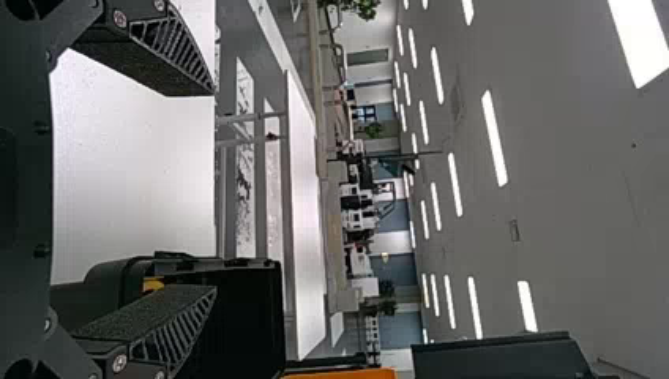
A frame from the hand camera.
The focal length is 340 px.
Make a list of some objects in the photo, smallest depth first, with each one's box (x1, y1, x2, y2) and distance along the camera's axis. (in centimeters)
ceiling light: [609, 0, 669, 88]; 199.6 cm
ceiling light: [518, 281, 538, 333]; 389.4 cm
ceiling light: [481, 90, 508, 186]; 440.3 cm
ceiling light: [467, 276, 483, 340]; 600.3 cm
ceiling light: [448, 153, 464, 216]; 637.9 cm

